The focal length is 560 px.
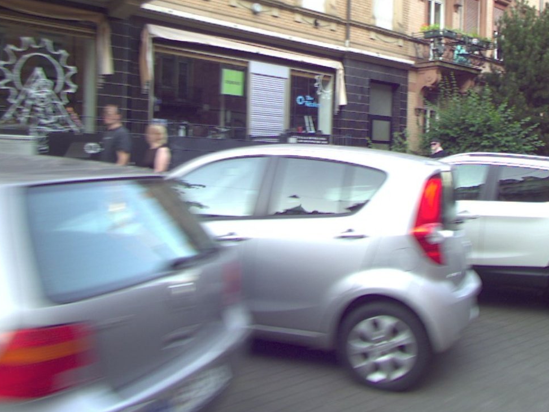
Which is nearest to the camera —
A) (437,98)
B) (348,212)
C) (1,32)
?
(348,212)

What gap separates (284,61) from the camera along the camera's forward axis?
14657mm

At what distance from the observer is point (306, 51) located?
14984mm

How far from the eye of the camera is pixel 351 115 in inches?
637

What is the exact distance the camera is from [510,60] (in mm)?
16539

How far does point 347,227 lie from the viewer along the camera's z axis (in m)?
3.82

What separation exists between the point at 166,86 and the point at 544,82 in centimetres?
1192

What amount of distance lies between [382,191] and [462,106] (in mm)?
13878

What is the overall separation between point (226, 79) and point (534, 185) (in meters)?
9.44

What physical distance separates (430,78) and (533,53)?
3.16m

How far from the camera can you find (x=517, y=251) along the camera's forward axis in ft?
18.3

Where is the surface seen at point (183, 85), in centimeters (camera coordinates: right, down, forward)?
(-306, -395, 1904)

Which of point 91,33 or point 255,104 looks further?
point 255,104

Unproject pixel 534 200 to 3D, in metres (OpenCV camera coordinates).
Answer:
(2.64, -0.05, 5.58)

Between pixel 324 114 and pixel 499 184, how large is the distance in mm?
10793

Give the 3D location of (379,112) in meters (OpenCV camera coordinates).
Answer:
(3.31, -2.83, 17.35)

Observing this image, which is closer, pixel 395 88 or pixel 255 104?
pixel 255 104

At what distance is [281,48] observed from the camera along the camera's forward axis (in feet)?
47.4

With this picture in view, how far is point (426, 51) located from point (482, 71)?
2.16 metres

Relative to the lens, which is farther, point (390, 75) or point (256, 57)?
point (390, 75)

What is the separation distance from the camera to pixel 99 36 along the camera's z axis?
37.5 ft

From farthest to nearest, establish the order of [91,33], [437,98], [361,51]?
[437,98], [361,51], [91,33]

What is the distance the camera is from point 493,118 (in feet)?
50.5
